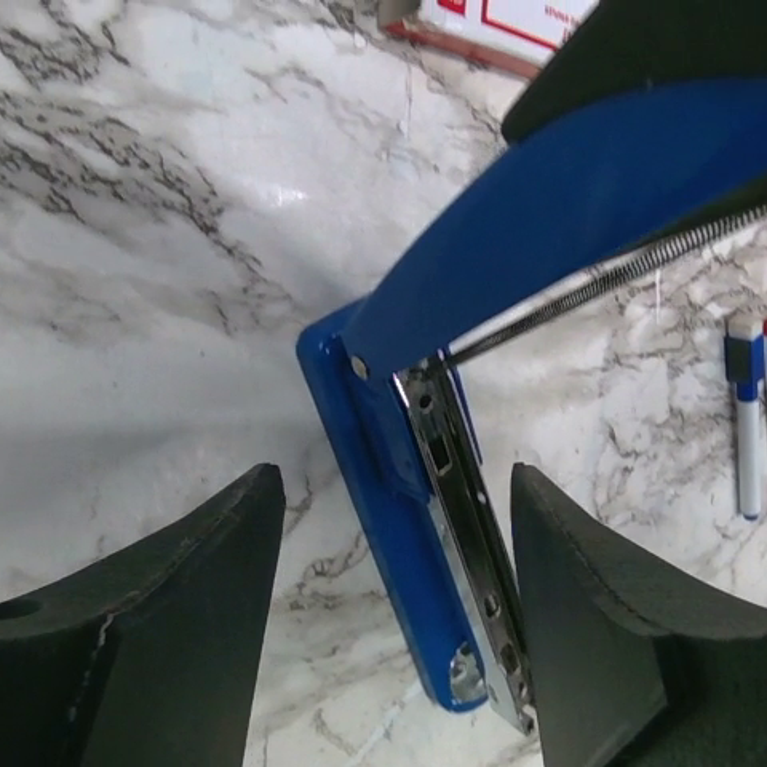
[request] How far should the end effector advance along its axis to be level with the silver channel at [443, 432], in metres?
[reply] 0.022 meters
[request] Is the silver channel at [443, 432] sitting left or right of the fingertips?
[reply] right
